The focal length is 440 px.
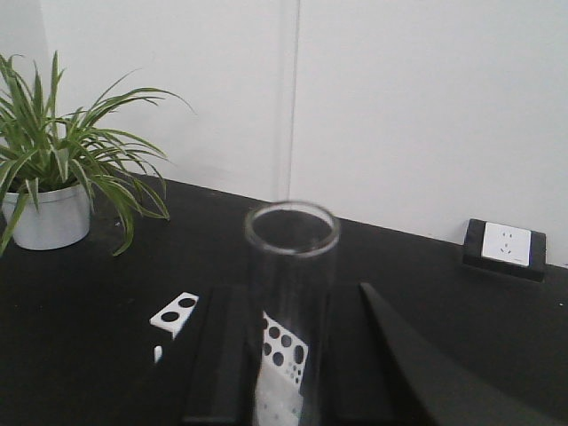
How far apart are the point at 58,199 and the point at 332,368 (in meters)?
0.890

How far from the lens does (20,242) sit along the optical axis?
88.5 centimetres

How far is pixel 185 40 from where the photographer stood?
109.7 cm

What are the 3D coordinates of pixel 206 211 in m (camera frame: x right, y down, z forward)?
(-0.193, 0.029, 1.096)

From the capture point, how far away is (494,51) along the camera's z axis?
0.857m

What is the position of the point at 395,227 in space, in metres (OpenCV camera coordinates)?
(0.272, 0.067, 1.070)

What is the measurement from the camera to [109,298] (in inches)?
30.13

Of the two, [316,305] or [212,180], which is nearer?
[316,305]

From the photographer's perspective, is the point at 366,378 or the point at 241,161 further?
the point at 241,161

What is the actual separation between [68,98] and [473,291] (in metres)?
1.206

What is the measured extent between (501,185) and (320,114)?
0.424m

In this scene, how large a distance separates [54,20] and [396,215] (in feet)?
3.511

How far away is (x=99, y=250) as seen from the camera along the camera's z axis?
2.957 ft

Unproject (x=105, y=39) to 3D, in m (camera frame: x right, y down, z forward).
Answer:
(-0.480, -0.434, 1.187)

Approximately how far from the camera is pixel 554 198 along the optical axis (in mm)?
911

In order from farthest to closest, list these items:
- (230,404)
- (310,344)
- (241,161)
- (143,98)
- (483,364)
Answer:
(241,161)
(143,98)
(483,364)
(310,344)
(230,404)

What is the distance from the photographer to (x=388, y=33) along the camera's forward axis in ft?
3.010

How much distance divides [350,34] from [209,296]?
0.931m

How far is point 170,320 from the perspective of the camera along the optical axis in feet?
1.951

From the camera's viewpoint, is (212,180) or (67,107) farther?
(67,107)

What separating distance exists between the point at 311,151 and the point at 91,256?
0.545 m

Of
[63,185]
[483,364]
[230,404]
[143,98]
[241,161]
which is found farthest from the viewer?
[241,161]

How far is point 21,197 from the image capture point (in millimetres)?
800
